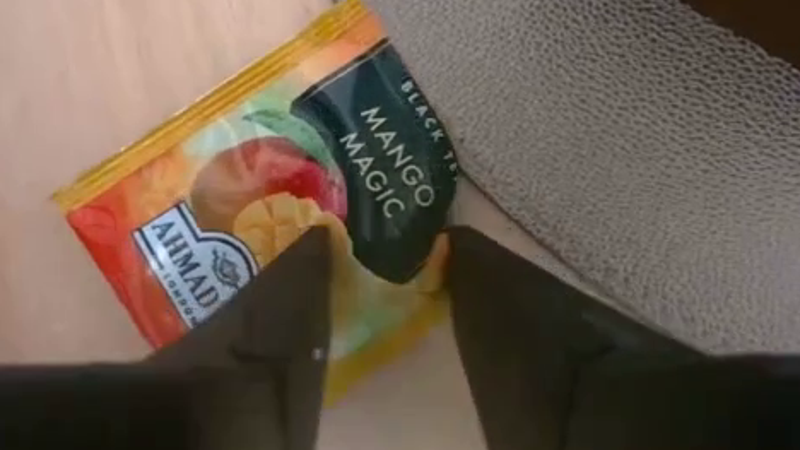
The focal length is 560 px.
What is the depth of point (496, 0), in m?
0.110
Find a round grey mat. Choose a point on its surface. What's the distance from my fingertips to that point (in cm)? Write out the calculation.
Where the fingertips would meet: pixel (395, 250), depth: about 10.9 cm
Round grey mat: pixel (621, 137), depth: about 10.5 cm
Forward = object depth - fingertip depth = 10.5 - 10.9 = -0.4 cm
Right of the fingertips: about 4.3 cm
Down from the fingertips: about -2.2 cm
Total distance = sqrt(forward^2 + right^2 + down^2) = sqrt((-0.4)^2 + 4.3^2 + (-2.2)^2) = 4.8 cm
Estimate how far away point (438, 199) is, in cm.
10.7
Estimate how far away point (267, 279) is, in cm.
7.9
